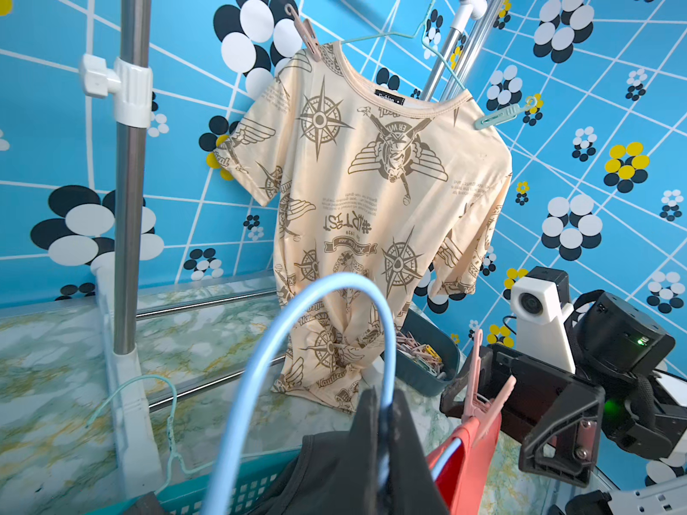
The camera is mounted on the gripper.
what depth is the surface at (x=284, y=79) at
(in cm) I'd estimate 49.1 cm.
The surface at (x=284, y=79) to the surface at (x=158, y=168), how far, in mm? roughly 260 mm
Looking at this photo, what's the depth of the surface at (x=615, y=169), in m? The camera is 0.566 m from the surface at (x=615, y=169).
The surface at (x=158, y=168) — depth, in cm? Looks like 53.0 cm.
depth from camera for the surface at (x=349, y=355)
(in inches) 22.8 in, roughly.
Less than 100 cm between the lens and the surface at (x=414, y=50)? yes
